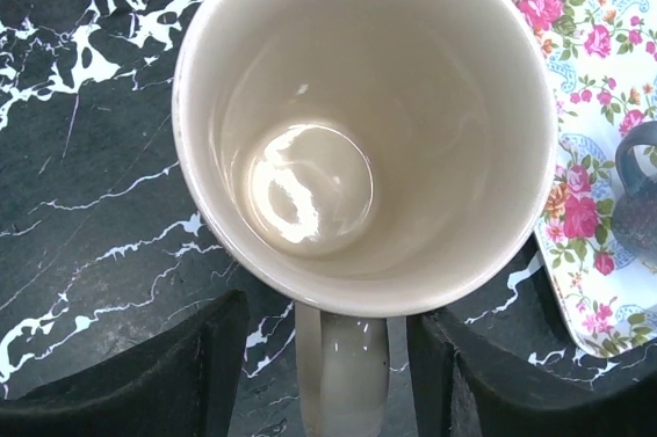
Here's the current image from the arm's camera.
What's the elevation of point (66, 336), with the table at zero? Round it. about 0.00 m
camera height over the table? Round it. about 0.26 m
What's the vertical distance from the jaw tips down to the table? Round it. about 0.11 m
